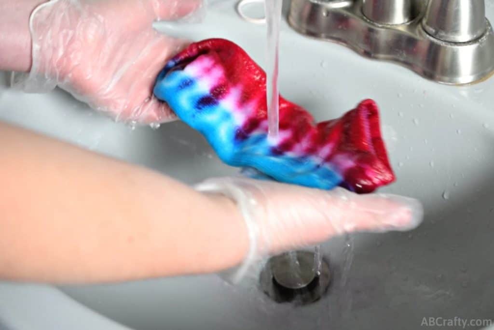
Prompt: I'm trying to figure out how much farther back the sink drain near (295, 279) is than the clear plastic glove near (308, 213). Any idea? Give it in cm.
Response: around 14.6 centimetres

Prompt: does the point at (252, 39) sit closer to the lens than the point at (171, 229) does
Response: no

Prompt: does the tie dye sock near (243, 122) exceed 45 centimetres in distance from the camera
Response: yes

